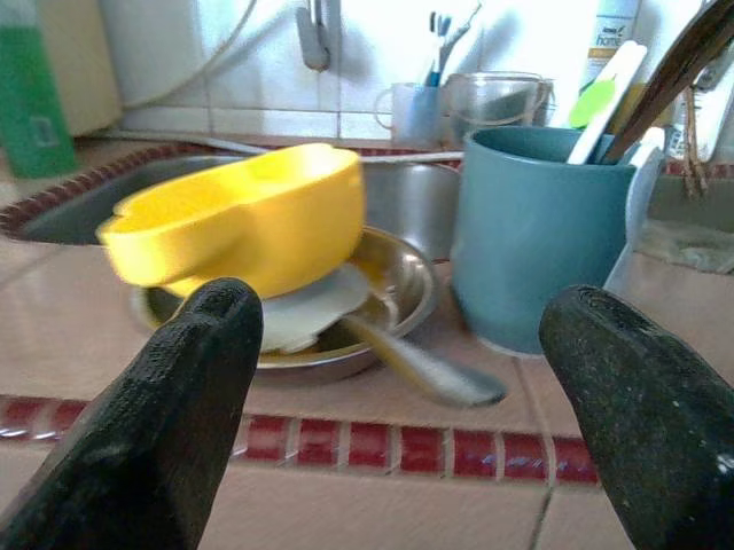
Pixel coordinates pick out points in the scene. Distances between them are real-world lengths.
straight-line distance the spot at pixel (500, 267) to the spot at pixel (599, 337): 12 cm
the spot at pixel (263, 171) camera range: 27 cm
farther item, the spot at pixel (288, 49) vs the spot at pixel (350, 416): The spot at pixel (288, 49)
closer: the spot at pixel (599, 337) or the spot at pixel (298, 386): The spot at pixel (599, 337)
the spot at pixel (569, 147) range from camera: 23 cm
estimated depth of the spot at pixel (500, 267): 20 cm
